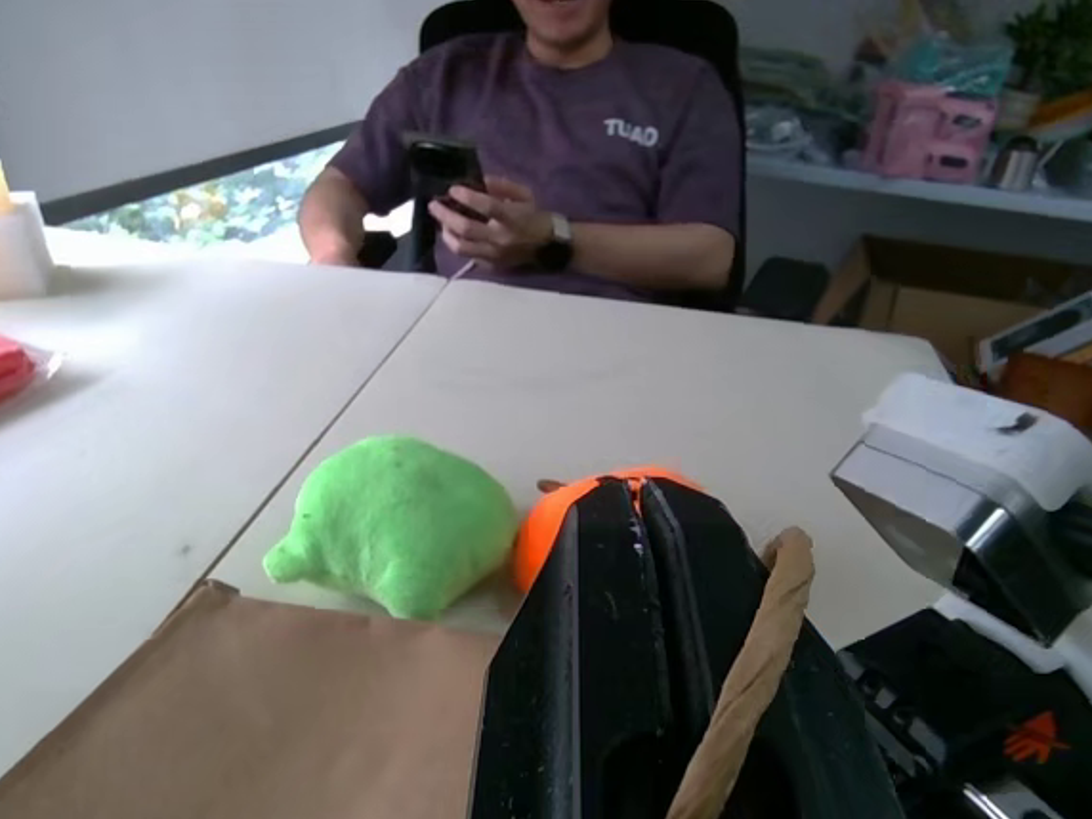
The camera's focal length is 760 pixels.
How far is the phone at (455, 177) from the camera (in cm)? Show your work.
Actual size ≈ 8.1 cm
Endpoints: (412, 180), (481, 176)
Apparent size = √((481 − 412)² + (180 − 176)²) = 69 px
Depth = focal length × actual size ÷ apparent size = 760 × 8.1 ÷ 69 = 89.2 cm
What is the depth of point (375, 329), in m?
0.551
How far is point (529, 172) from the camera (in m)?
0.979
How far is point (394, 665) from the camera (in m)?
0.267
